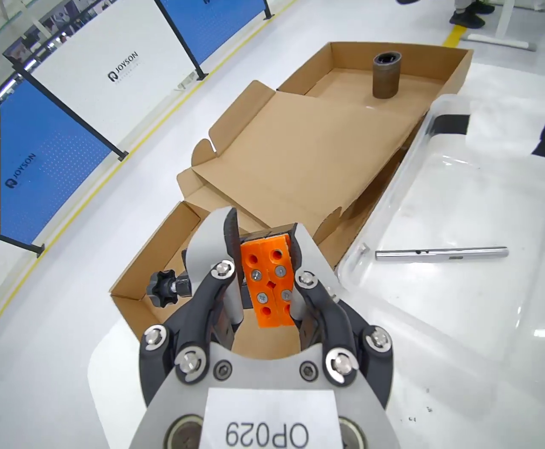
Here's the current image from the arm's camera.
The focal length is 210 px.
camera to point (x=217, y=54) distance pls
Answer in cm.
251.2 cm
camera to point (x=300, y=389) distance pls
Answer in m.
0.056 m
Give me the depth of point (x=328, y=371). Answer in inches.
2.3 in
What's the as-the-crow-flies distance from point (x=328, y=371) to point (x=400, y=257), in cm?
27.1 cm
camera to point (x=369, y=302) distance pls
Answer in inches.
10.3 in
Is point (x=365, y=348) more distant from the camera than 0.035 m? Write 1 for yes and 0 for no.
1
